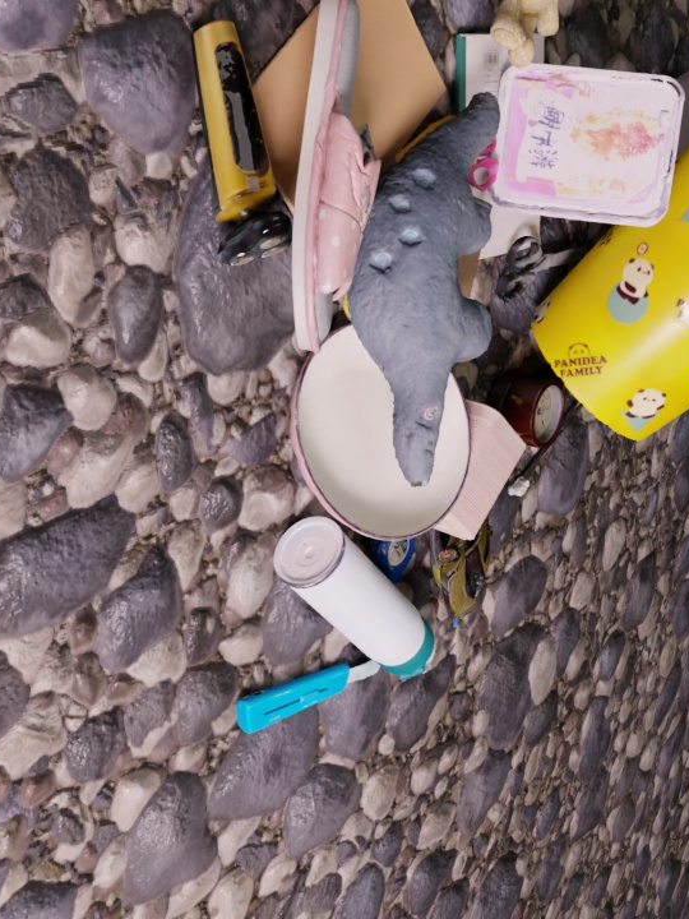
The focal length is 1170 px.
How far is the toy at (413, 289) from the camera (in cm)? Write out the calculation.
Opposite edges: (423, 134), (415, 488)
Actual span across the view ≈ 29.6 cm
Span in the image = √((423 - 415)² + (488 - 134)²) = 354 px
Distance = focal length × actual span / span in the image = 1170 × 29.6 / 354 = 97.8 cm
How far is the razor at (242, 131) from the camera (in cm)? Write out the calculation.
Opposite edges: (225, 20), (253, 260)
Actual span across the view ≈ 17.1 cm
Span in the image = √((253 - 225)² + (260 - 20)²) = 242 px
Distance = focal length × actual span / span in the image = 1170 × 17.1 / 242 = 82.7 cm
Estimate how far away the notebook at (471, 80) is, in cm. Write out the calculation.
Opposite edges: (490, 35), (490, 258)
Actual span across the view ≈ 21.7 cm
Span in the image = 258 - 35 = 223 px
Distance = focal length × actual span / span in the image = 1170 × 21.7 / 223 = 113.9 cm
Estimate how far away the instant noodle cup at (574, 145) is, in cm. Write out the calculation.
Opposite edges: (495, 145), (678, 145)
Actual span across the view ≈ 17.5 cm
Span in the image = 678 - 495 = 183 px
Distance = focal length × actual span / span in the image = 1170 × 17.5 / 183 = 111.9 cm
